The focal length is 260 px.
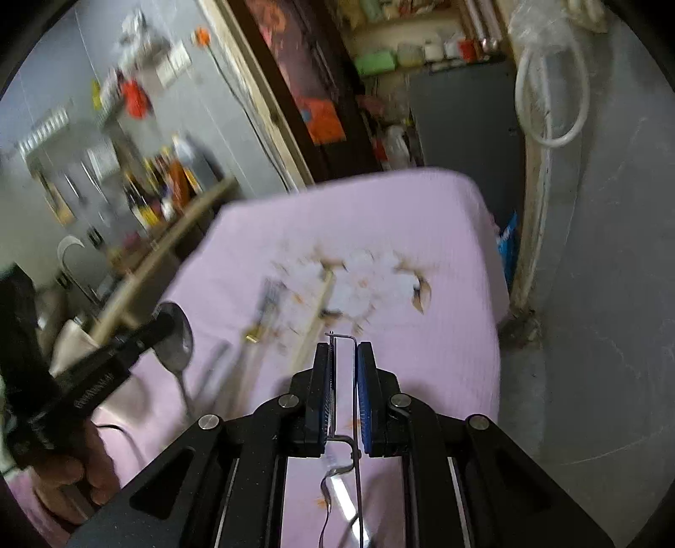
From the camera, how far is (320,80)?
109.6cm

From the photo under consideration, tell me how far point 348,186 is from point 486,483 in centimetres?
41.6

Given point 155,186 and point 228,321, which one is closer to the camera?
point 228,321

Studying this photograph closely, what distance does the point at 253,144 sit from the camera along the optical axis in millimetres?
697

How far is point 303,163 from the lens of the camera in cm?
76.8

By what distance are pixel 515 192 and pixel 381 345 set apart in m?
1.044

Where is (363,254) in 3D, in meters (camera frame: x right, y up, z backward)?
(0.027, 0.034, -0.293)

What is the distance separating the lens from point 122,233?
84.0cm

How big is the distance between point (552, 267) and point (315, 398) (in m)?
0.903

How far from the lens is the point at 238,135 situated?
2.228ft

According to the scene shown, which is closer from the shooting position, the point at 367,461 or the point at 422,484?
the point at 422,484

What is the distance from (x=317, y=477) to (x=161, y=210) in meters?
1.073

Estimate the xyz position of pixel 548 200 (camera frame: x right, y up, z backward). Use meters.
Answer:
(0.556, 0.224, -0.498)

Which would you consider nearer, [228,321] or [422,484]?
[422,484]

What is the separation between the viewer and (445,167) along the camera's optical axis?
91.2cm

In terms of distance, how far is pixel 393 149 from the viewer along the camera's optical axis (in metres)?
1.386

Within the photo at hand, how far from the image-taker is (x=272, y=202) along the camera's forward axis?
1.528 feet

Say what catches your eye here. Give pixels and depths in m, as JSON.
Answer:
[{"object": "knife", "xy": [211, 371], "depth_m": 0.252}]
